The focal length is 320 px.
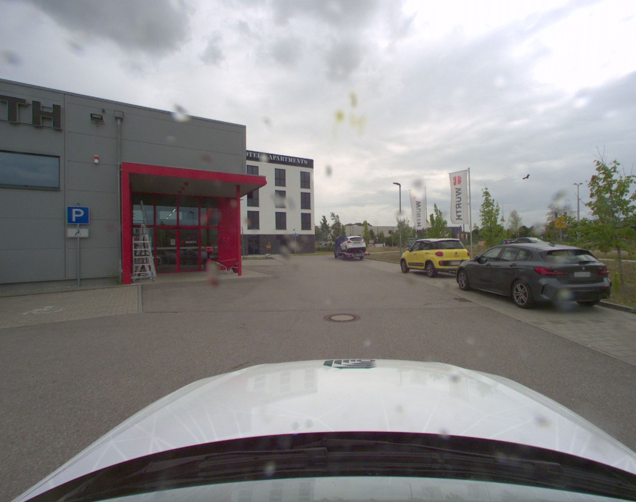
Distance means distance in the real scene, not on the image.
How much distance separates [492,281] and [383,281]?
438 centimetres

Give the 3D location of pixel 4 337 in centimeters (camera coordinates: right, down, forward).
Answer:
(-509, 138, 573)

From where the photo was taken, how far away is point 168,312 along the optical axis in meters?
7.36

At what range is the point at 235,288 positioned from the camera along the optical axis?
10456mm

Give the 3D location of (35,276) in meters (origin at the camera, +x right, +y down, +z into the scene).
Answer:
(-9.22, 0.81, 11.37)

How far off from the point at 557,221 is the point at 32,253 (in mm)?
48070

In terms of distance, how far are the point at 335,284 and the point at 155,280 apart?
23.7ft

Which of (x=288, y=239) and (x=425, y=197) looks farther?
(x=288, y=239)

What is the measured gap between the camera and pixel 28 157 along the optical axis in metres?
11.3

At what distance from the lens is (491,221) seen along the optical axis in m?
17.6

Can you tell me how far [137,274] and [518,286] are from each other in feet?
43.5

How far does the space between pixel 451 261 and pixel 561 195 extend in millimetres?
46586

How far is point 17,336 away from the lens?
5.78 m

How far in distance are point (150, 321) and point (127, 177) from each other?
7.67 metres

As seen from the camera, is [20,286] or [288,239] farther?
[288,239]

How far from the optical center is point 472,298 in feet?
26.1

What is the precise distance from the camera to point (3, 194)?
11003mm

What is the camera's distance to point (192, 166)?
13325 millimetres

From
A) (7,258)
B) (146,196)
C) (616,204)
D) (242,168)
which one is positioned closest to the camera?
(616,204)

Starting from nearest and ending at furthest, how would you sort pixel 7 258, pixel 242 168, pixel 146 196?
1. pixel 7 258
2. pixel 242 168
3. pixel 146 196

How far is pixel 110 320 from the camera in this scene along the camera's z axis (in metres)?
6.71

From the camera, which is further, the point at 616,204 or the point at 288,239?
the point at 288,239

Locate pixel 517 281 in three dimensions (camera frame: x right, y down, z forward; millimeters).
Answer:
(4579, 692, 6874)
